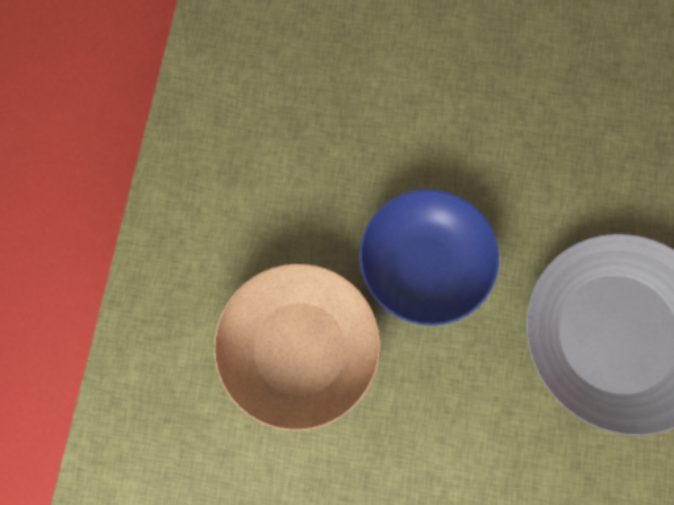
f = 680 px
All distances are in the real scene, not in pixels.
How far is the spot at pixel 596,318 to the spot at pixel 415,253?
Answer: 24.6 cm
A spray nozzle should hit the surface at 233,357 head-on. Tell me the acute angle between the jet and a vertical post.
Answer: 46°
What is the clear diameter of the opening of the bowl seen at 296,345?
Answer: 19.5 cm
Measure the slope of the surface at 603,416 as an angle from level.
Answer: 31°
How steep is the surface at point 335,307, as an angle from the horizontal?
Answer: 34°
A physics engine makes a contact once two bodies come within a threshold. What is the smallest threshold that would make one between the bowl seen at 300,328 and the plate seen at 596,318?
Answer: 18.4 cm
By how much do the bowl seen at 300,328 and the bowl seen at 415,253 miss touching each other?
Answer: 1.3 cm
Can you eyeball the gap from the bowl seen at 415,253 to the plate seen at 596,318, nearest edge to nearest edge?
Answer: 5.1 cm
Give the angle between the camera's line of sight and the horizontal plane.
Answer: 77°
